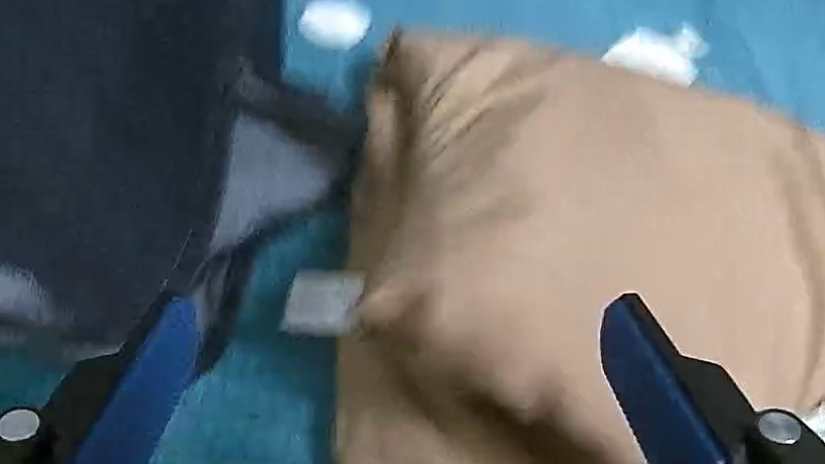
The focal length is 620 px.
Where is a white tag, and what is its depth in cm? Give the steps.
Position in the image: (323, 299)
Opposite edges: (318, 335), (327, 271)
Span in the image = sqrt((327 - 318)**2 + (335 - 271)**2) = 65 px
True span ~ 3.0 cm
Distance = focal length * true span / span in the image = 620 * 3.0 / 65 = 28.6 cm
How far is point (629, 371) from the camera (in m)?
0.100
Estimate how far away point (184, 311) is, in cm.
10.7
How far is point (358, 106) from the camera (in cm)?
36.5
